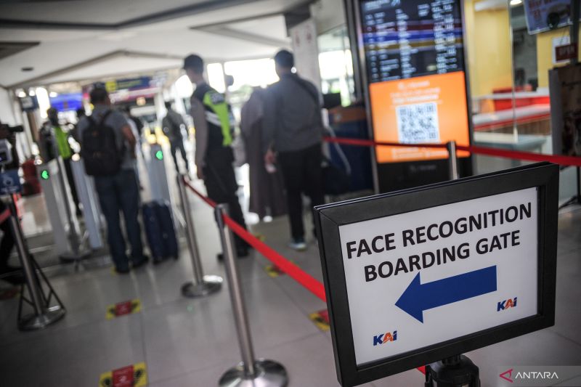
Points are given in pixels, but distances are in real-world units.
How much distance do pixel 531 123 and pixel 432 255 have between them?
476cm

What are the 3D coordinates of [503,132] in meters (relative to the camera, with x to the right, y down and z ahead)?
(2.59, -0.74, 5.69)

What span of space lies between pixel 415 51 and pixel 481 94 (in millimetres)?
1616

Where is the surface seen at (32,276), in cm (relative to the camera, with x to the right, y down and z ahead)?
(-189, 61, 343)

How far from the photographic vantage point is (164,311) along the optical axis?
3453 mm

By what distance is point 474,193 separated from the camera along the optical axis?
1.10m

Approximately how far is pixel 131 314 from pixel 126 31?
4.69 meters

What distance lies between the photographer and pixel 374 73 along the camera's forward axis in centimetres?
517

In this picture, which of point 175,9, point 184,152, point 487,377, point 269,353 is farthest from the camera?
point 184,152

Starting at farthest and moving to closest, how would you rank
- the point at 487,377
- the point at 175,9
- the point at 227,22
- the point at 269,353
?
the point at 227,22, the point at 175,9, the point at 269,353, the point at 487,377

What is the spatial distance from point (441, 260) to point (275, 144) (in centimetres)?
324

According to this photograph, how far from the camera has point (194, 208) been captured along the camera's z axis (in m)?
7.00

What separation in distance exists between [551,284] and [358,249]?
54cm

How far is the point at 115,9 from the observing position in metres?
5.41

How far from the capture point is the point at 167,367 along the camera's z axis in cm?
268

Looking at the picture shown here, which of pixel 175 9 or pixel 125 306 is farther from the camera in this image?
pixel 175 9

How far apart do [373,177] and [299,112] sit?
183 centimetres

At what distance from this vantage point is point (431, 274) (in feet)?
3.63

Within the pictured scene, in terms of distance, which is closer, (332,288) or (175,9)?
(332,288)

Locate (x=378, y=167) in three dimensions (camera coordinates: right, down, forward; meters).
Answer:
(1.02, -0.30, 5.44)

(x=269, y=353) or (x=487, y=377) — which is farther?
(x=269, y=353)

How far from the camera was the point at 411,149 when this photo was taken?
526 centimetres

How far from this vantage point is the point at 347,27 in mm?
5402
